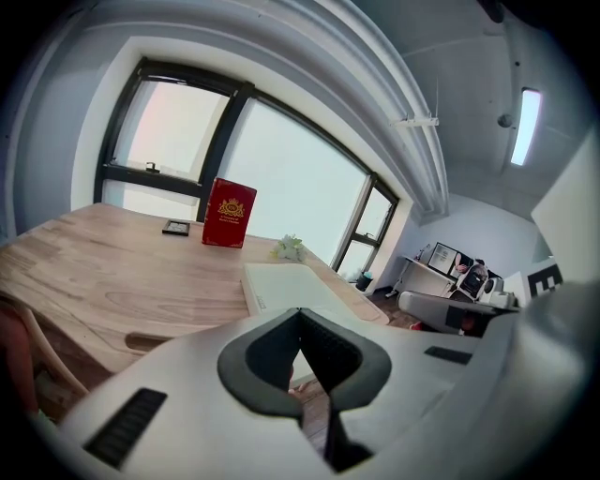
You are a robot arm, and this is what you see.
Point (x=412, y=286) has a depth from the camera of 94.0 inches.
Relative to the camera, point (x=315, y=109) sits at a depth of 34.1 inches.
The estimated depth of point (x=266, y=149) from the camera is 40.7 inches.
The range from the camera to point (x=294, y=161) is 46.6 inches.
From where the picture was taken, point (x=351, y=225) is about 70.2 inches away.
